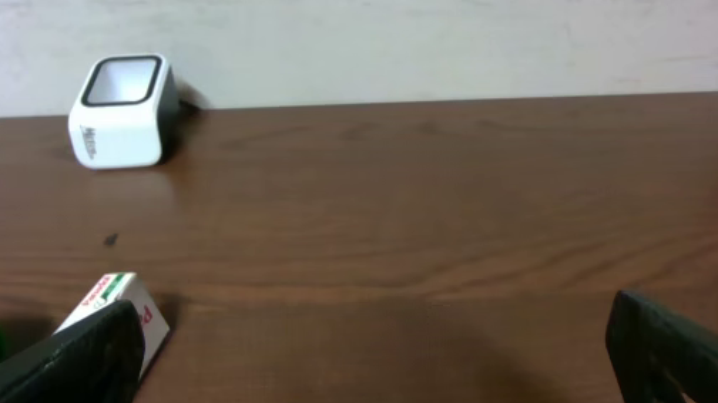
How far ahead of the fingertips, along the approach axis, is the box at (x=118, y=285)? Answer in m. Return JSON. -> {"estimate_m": 0.140}
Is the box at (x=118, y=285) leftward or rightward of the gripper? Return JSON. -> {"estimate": "left"}
